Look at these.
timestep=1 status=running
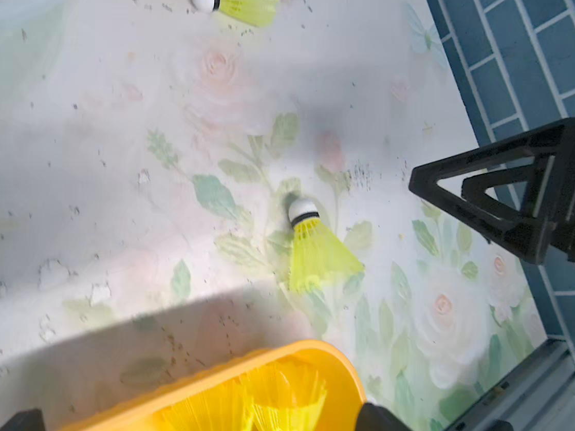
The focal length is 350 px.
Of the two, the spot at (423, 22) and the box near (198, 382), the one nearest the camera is the box near (198, 382).
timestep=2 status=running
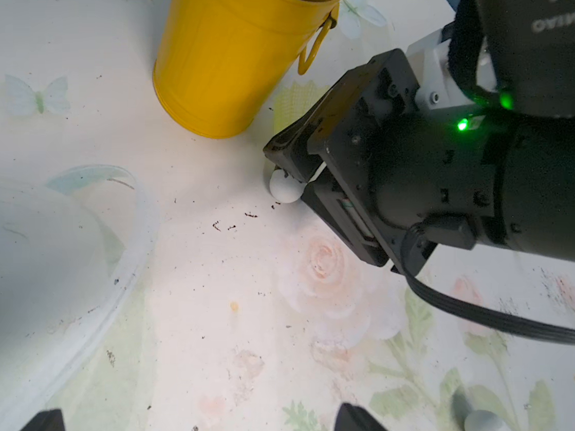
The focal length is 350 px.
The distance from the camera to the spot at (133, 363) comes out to 18 centimetres.
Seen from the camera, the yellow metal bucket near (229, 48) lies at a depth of 20 centimetres.
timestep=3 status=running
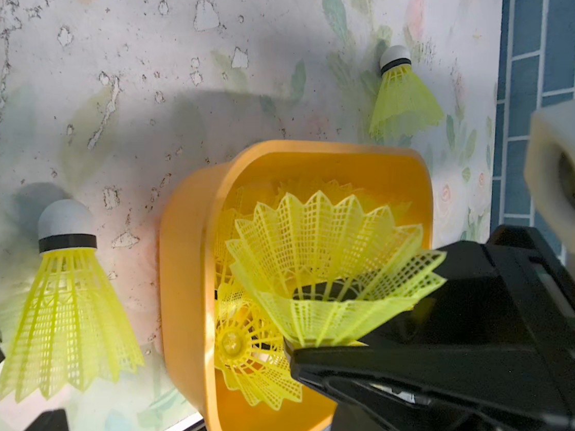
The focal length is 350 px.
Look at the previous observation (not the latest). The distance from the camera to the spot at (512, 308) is 39 centimetres.
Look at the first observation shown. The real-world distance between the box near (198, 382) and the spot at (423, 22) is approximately 60 centimetres.
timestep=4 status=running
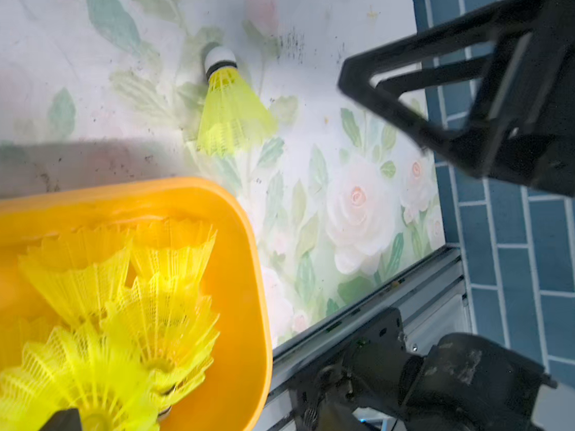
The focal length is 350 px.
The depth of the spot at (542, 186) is 15 centimetres.
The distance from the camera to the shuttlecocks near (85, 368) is 15 centimetres.
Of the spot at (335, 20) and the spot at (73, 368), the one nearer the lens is the spot at (73, 368).
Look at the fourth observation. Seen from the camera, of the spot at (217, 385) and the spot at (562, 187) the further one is the spot at (217, 385).
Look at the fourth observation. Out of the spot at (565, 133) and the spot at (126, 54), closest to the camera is the spot at (565, 133).
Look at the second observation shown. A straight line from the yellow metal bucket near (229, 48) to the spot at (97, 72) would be 11 centimetres long.
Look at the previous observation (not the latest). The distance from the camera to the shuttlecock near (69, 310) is 13 centimetres.
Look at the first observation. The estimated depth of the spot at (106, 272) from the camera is 23 centimetres.
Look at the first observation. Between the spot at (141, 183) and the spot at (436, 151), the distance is 42 centimetres.
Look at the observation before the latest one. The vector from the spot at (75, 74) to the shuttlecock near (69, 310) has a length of 11 centimetres.
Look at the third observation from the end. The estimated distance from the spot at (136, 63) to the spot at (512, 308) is 40 centimetres.
